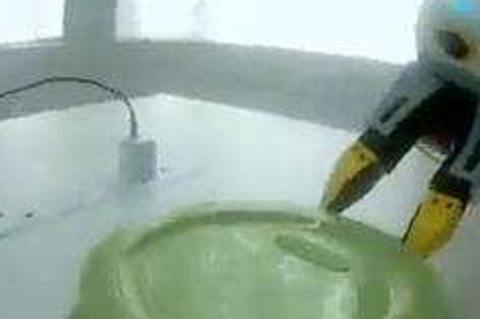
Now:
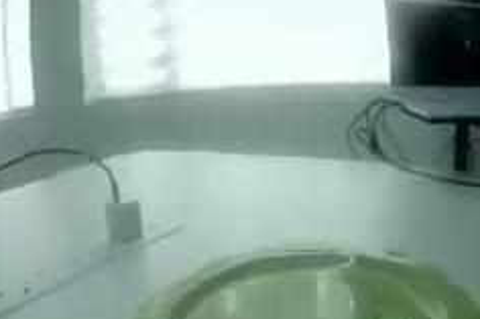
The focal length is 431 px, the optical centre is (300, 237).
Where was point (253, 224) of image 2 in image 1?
[268, 181]
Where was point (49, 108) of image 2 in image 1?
[77, 42]
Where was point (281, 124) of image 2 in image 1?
[307, 90]
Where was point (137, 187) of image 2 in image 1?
[155, 128]
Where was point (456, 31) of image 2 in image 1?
out of view
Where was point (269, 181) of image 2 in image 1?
[289, 143]
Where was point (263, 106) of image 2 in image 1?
[292, 69]
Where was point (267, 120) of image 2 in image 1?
[293, 84]
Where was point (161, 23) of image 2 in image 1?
out of view
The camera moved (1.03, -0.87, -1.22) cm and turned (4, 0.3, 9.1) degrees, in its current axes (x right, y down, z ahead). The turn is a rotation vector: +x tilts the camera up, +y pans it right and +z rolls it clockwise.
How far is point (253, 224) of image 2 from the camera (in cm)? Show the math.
Match in image 1: (268, 181)
Lens distortion: small
Corrected for the turn = (268, 181) rotated by (-4, -0.3, -9.1) degrees = (260, 217)
Shift in x = 260 - 253 = 7 px, too small to triangulate
Depth ≈ 57.3 cm
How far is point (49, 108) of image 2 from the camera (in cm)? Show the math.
Match in image 1: (77, 42)
Lens distortion: too large to triangulate
Depth ≈ 217.8 cm
